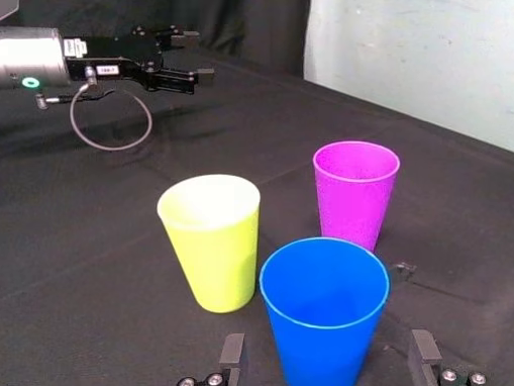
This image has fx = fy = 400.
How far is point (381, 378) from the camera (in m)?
0.24
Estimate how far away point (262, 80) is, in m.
0.71
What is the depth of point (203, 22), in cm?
87.8
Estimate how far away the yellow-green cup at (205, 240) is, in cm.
28.1
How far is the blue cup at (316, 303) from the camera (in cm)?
22.7
